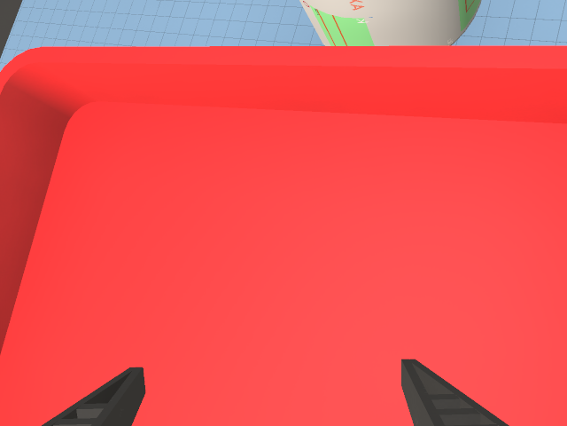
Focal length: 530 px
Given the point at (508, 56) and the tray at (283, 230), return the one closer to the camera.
The point at (508, 56)

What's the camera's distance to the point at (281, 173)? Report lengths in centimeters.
20.9 cm

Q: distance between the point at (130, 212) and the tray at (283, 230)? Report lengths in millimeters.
72 mm

